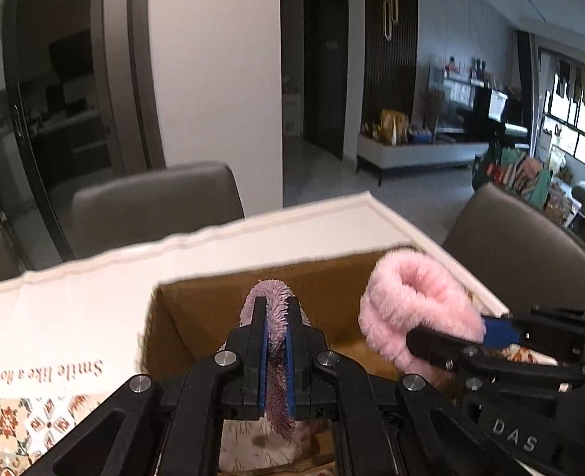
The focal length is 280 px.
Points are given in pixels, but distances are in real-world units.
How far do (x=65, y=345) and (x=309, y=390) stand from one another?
0.399 m

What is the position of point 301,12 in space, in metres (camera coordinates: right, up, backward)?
(0.151, 2.642, -2.460)

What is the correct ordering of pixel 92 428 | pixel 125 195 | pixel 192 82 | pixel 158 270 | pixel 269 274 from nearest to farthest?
1. pixel 92 428
2. pixel 269 274
3. pixel 158 270
4. pixel 125 195
5. pixel 192 82

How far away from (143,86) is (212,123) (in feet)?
1.187

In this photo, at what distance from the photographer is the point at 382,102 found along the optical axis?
7.352 ft

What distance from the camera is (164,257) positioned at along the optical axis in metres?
0.441

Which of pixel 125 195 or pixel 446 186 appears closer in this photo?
pixel 125 195

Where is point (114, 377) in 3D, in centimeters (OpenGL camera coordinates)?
(-21.4, -17.2, -25.4)

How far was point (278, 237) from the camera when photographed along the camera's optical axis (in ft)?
1.624

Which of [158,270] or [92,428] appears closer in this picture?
[92,428]

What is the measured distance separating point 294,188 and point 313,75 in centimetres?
159.9

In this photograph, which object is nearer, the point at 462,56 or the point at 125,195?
the point at 125,195

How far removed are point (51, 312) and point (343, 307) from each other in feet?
1.473

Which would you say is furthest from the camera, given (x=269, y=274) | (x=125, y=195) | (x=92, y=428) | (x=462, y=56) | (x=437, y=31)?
(x=462, y=56)

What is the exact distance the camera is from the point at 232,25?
0.900 m

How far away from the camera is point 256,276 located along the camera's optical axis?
210 mm

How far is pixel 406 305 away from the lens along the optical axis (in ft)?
0.429

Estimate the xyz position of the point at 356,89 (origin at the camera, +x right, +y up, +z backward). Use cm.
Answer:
(59.3, 133.0, -220.6)

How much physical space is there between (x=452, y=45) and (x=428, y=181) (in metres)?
1.649

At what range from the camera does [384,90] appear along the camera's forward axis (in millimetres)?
2177

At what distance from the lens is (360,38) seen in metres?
1.896

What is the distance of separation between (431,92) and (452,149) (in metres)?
0.616

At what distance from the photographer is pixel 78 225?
43.2 cm
